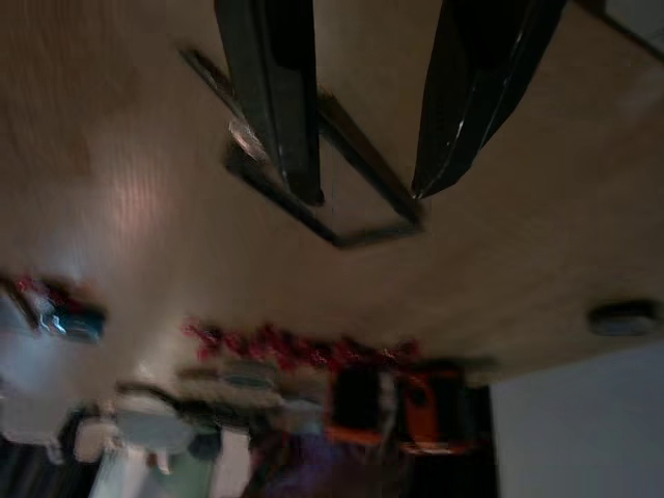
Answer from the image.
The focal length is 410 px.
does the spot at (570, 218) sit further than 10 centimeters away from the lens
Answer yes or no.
yes
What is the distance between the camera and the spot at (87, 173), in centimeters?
about 22.1 centimeters
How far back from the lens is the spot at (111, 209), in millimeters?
about 248 millimeters
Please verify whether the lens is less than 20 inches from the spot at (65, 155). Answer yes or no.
yes
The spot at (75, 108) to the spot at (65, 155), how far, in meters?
about 0.039 meters
